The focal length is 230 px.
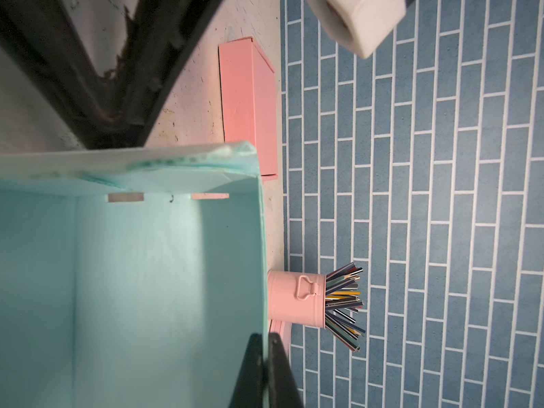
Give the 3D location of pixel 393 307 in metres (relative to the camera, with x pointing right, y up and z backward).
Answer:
(0.301, -0.243, -0.579)

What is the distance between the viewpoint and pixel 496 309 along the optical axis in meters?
0.523

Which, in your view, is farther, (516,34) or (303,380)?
(303,380)

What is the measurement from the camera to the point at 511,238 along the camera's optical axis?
50.9 cm

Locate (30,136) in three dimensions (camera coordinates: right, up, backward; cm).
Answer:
(-11.2, 2.9, -10.3)

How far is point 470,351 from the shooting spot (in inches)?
21.25

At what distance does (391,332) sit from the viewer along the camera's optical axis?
58.2cm

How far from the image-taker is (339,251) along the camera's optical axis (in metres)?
0.605

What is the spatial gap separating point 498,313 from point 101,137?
2.479 feet

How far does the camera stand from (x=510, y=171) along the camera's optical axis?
504 mm

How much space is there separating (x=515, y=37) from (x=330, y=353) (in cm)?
77.9

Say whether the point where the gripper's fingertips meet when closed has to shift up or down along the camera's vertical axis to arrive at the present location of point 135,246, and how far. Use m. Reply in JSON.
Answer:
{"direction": "up", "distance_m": 0.029}

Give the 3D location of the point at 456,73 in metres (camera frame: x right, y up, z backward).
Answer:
(0.392, 0.261, -0.520)

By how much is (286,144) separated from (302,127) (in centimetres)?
5.8

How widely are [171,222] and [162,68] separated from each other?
8.3 centimetres

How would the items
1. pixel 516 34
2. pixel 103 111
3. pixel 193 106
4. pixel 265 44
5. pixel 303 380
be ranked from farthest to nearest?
pixel 303 380 → pixel 516 34 → pixel 265 44 → pixel 193 106 → pixel 103 111

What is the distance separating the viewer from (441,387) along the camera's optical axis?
56.0cm

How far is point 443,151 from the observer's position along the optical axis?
20.99 inches

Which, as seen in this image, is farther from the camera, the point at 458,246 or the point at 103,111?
the point at 458,246

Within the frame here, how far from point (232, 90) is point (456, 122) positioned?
0.510 m

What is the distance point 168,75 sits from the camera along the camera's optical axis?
0.231ft

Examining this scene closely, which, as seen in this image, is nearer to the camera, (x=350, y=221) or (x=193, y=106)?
(x=193, y=106)

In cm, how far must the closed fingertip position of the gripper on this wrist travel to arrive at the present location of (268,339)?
0.9

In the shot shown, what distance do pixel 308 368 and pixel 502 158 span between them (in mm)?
666

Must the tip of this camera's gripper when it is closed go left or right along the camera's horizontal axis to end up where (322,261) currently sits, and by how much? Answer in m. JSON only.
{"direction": "right", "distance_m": 0.138}

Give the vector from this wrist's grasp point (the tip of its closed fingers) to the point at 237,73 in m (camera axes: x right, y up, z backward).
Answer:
(-0.037, 0.198, -0.185)

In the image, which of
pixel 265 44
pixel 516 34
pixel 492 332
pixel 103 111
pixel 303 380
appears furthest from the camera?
pixel 303 380
